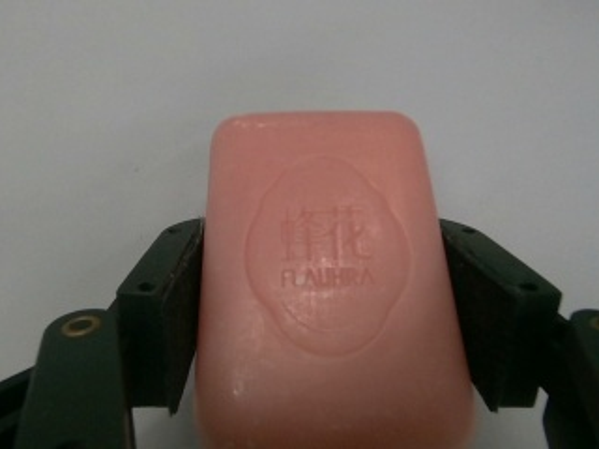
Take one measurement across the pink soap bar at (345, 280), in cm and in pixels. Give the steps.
Physical span ~ 4.6 cm
Endpoints: (203, 280), (448, 280)
Span in the image = 448 - 203 = 245 px
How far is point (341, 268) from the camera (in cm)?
7.1
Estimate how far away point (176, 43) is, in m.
0.15
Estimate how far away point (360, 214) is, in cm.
7.5
